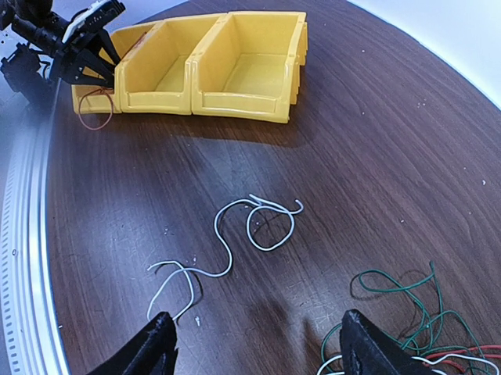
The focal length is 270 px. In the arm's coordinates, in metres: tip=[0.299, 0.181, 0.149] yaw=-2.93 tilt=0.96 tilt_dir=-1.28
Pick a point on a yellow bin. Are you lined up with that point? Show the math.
Yellow bin: pixel (249, 58)
Where the gripper would land if it went straight down: (277, 329)
Gap right in the image ≈ -0.022 m
Gap up in the image ≈ 0.381 m
Image right, in the arm's axes = (cos(yaw), sin(yaw)) = (cos(-2.93), sin(-2.93)) = (-0.978, -0.210)
Image up, in the arm's axes = (-sin(yaw), cos(yaw)) = (0.210, -0.978)
Move = gap right × image right + gap up × image up = -0.022 × (-0.978, -0.210) + 0.381 × (0.210, -0.978) = (0.102, -0.368) m
New position = tip + move = (0.299, 0.181) + (0.102, -0.368) = (0.401, -0.187) m
Length of the move = √(0.102² + (-0.368)²) = 0.382 m
Lined up (within 0.02 m)? 0.382 ≥ 0.02, so no
